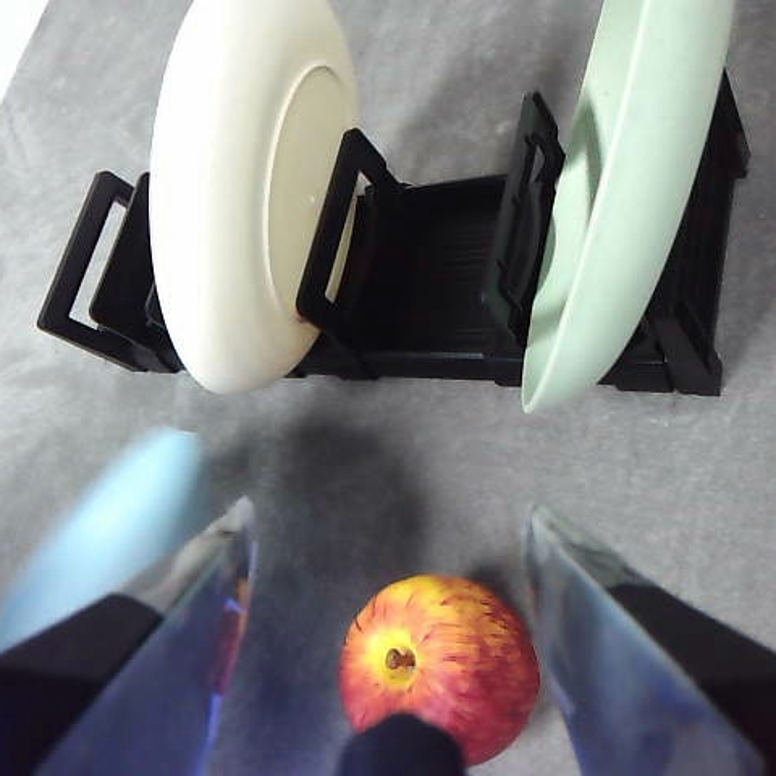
**Question:** Jaw opening for the apple located at x=437, y=650? Use cm. Round it. Answer in a sentence.
**Answer:** The width across the apple located at x=437, y=650 works out to 5 centimetres.

**Question:** how long the apple located at x=437, y=650 is? Use cm. Round it. Answer in a sentence.
**Answer:** The span of the apple located at x=437, y=650 along its longest direction is 8 centimetres.

**Question:** Give me the depth of the apple located at x=437, y=650. Use cm. Round it. Answer in a sentence.
**Answer:** The distance between the lens and the apple located at x=437, y=650 is 26 centimetres.

